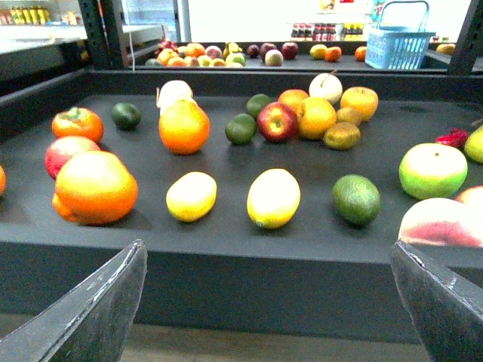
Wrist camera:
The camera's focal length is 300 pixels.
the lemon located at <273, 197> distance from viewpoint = 369 mm
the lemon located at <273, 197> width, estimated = 70 mm
